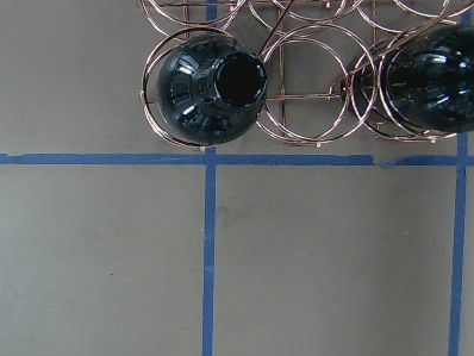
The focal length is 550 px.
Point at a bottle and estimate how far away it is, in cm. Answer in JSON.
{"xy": [211, 82], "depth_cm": 26.7}
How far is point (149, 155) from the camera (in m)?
0.513
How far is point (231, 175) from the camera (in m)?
0.515
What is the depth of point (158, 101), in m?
0.367
